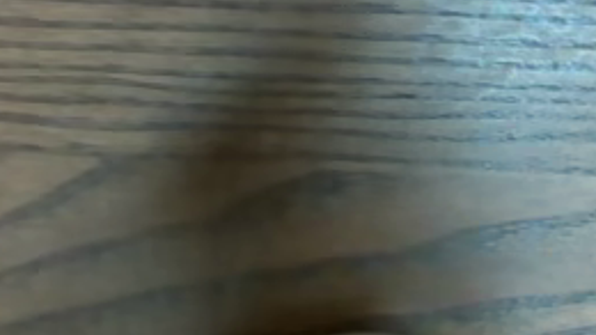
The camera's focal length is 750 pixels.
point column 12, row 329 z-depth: 18.0 cm
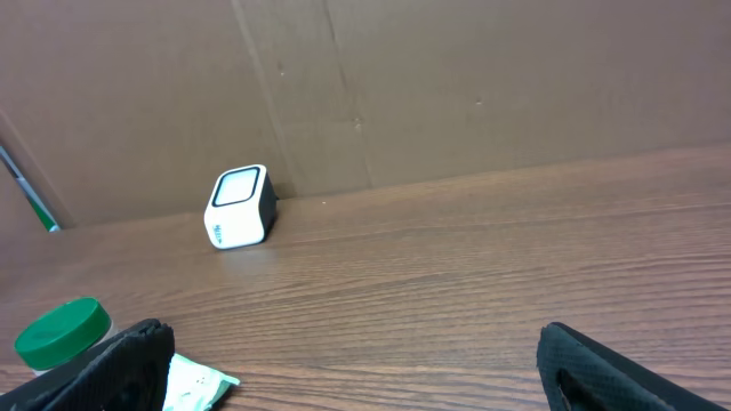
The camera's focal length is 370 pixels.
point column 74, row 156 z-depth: 80.2 cm
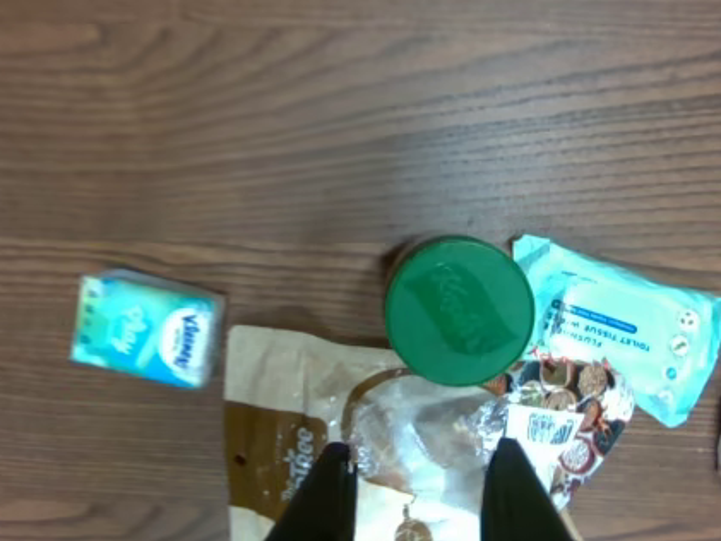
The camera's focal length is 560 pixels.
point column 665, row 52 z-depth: 30.4 cm
